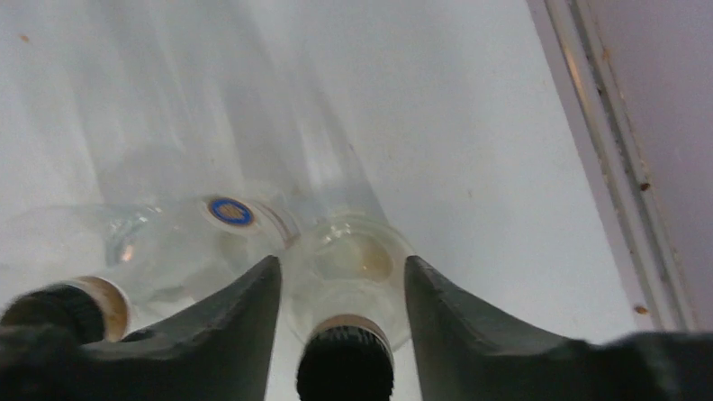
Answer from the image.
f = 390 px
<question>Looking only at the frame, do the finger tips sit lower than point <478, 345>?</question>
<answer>no</answer>
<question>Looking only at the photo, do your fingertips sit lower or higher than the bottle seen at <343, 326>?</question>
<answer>higher</answer>
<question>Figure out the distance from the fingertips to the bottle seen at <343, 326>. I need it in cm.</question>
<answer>3.8 centimeters</answer>
